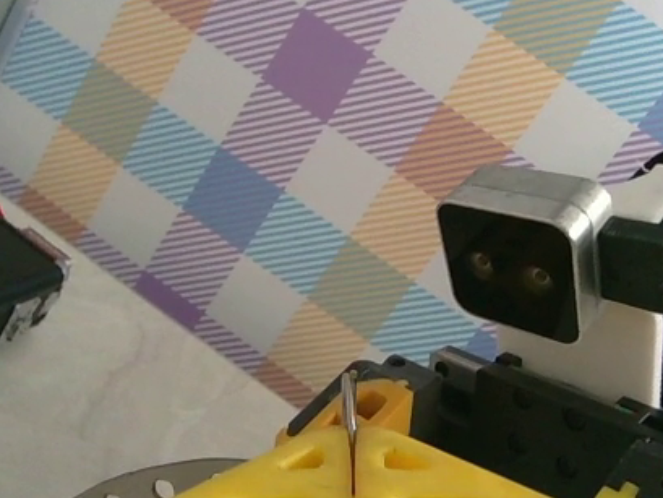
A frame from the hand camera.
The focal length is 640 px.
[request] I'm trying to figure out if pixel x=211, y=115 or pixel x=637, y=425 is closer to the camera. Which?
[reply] pixel x=637, y=425
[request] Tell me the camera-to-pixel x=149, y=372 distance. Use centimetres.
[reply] 58.1 centimetres
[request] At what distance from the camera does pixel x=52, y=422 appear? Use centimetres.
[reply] 46.7 centimetres
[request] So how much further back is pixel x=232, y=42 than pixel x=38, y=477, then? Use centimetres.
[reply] 26.5 centimetres
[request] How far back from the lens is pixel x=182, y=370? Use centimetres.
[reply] 61.2 centimetres
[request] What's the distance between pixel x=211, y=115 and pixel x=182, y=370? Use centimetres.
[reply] 28.1 centimetres
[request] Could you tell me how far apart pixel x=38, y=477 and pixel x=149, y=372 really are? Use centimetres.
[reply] 16.7 centimetres
